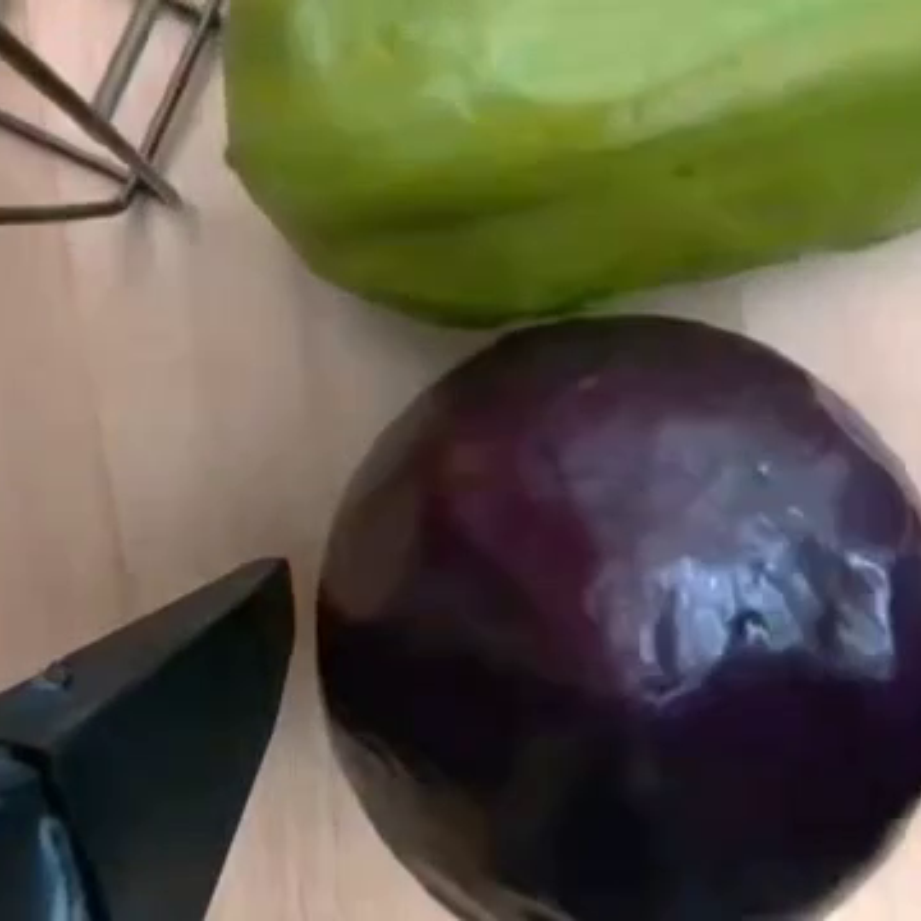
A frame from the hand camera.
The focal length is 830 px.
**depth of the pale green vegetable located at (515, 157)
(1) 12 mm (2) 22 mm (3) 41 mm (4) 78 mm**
(4)

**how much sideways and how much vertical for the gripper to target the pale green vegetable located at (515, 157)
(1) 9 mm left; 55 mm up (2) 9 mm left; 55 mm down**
(1)

